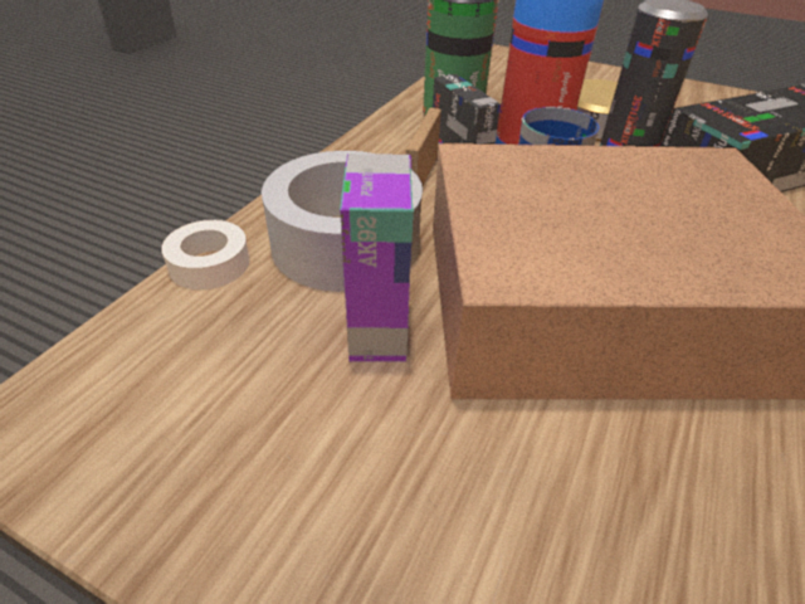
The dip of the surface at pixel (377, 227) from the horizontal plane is 90 deg.
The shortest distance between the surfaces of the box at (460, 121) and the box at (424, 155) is 15 mm.
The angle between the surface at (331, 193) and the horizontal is 90 deg.
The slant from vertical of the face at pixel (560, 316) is 0 deg.
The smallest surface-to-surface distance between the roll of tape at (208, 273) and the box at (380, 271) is 83 mm.
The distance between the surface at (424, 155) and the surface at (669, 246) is 224 mm.
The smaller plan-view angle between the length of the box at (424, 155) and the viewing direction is 14 deg.
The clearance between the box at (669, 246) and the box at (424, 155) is 42 mm.
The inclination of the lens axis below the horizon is 42 deg.
